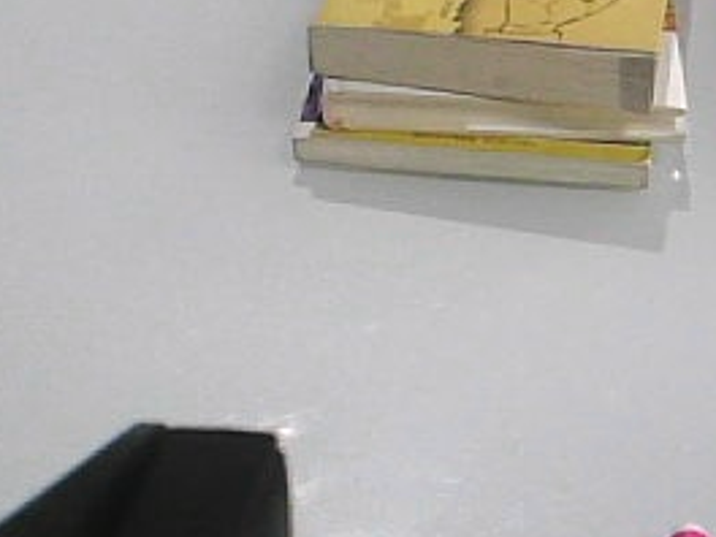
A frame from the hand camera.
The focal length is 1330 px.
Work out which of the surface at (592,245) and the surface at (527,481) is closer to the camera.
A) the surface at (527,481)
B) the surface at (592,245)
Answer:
A) the surface at (527,481)
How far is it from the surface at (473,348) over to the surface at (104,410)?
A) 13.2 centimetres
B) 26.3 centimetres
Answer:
A) 13.2 centimetres
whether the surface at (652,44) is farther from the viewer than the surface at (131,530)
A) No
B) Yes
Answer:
B) Yes
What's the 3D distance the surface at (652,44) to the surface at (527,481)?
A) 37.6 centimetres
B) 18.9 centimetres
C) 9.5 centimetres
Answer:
B) 18.9 centimetres
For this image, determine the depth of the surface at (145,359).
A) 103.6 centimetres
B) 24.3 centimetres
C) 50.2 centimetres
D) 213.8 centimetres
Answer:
C) 50.2 centimetres
